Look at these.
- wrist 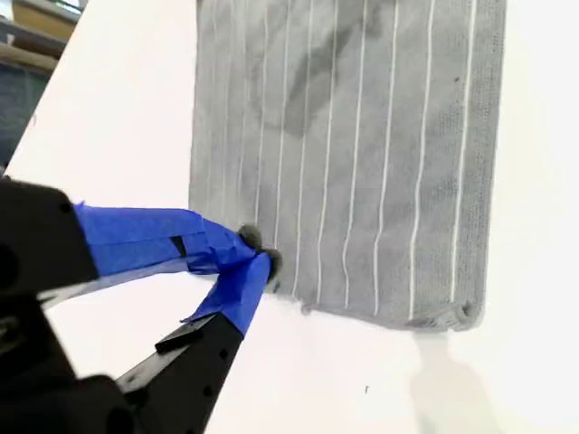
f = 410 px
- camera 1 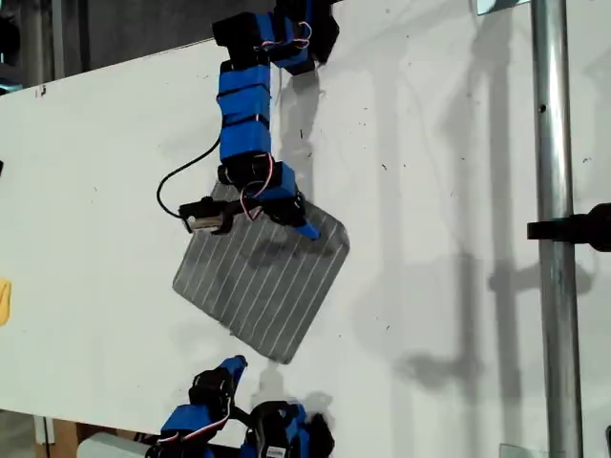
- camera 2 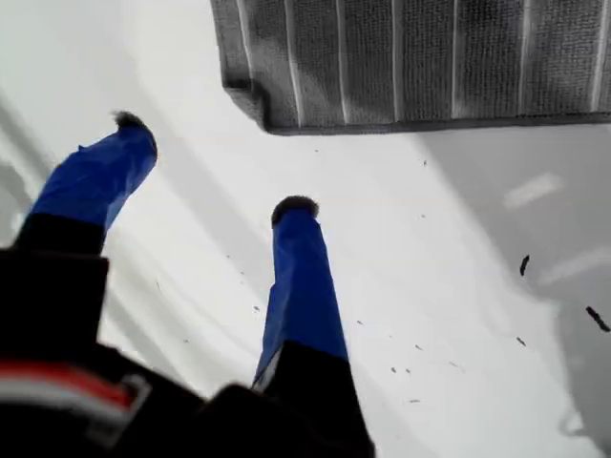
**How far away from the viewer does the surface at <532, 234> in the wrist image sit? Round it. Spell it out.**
twenty-two centimetres

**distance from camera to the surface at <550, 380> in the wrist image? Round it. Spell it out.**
twenty-one centimetres

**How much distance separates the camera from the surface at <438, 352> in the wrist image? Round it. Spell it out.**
twenty-four centimetres

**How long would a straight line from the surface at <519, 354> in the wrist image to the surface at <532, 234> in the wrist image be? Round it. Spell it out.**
six centimetres

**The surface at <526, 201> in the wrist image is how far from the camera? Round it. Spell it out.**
twenty-two centimetres

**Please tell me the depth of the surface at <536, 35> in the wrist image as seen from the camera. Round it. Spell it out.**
twenty-two centimetres

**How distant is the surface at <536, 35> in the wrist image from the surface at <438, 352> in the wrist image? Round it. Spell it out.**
nineteen centimetres

